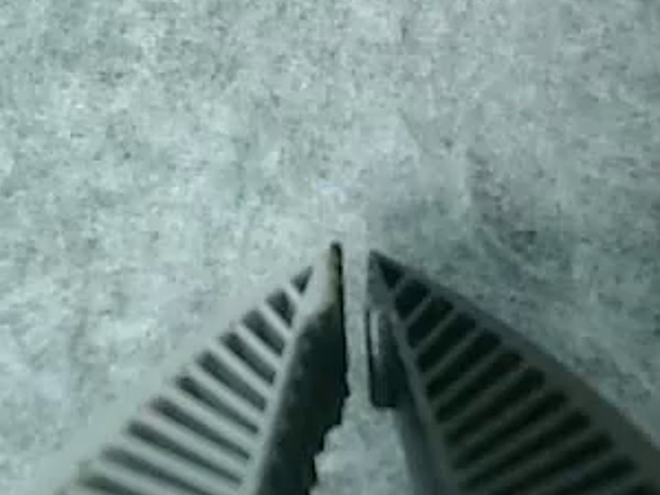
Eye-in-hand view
- How much farther into the scene does the spot at <628, 51> lie than the spot at <526, 436> (m)?
- 0.050 m.
- I need to know which is nearer the camera, the spot at <216, 359> or the spot at <119, 170>.
- The spot at <216, 359>.
- What's farther from the viewpoint: the spot at <562, 188> or the spot at <254, 342>?
- The spot at <562, 188>.
- Depth to the spot at <40, 410>, please. (Unit: m)
- 0.156 m.
- Next, the distance between the spot at <628, 51> and the spot at <254, 342>. (Unit: m)
- 0.076 m.
- The spot at <562, 188> is how far from the spot at <526, 436> (m)?
- 0.058 m.
